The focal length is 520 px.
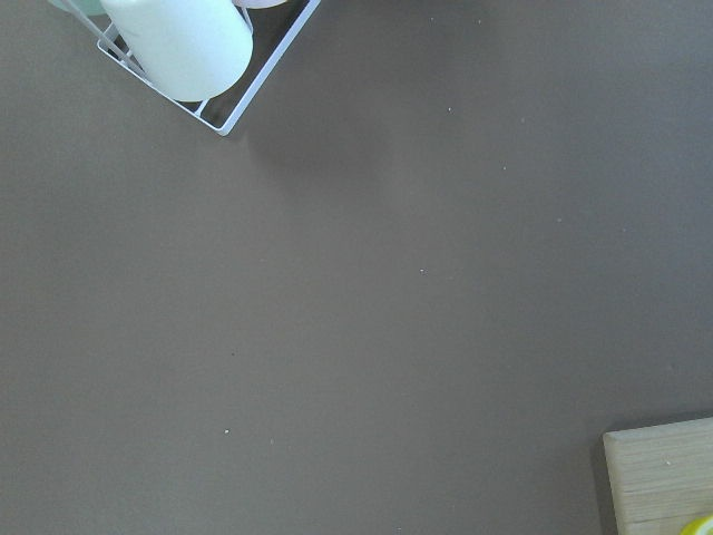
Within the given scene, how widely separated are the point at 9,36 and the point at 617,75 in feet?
1.696

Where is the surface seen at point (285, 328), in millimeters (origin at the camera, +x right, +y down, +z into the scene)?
(-58, 47, 422)

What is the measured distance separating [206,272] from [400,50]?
0.244 meters

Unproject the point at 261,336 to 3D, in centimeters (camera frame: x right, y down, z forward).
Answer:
(-7.8, 5.3, 42.3)

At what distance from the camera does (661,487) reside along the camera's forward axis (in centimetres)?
38.0

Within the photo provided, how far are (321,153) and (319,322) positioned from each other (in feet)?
0.458

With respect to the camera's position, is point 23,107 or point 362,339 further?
point 23,107

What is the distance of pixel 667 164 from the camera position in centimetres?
41.0

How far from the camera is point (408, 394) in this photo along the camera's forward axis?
1.359 ft

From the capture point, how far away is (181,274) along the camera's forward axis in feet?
1.410

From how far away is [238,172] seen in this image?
1.416 ft

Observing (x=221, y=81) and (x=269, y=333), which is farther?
(x=269, y=333)

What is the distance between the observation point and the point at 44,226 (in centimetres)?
43.9

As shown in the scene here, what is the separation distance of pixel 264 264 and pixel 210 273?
0.151 ft

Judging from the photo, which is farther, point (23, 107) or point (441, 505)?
point (23, 107)

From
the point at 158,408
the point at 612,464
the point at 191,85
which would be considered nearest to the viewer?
the point at 191,85

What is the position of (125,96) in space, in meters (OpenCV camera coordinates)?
(-0.197, -0.148, 0.441)

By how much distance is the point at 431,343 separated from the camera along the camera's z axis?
16.34 inches

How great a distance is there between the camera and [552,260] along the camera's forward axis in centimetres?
41.3

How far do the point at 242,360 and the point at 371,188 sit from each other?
17.6 cm

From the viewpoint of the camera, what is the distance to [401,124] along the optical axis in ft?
1.397

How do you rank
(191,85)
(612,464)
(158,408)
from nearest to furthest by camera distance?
(191,85) < (612,464) < (158,408)

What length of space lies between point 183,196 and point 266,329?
0.131 meters
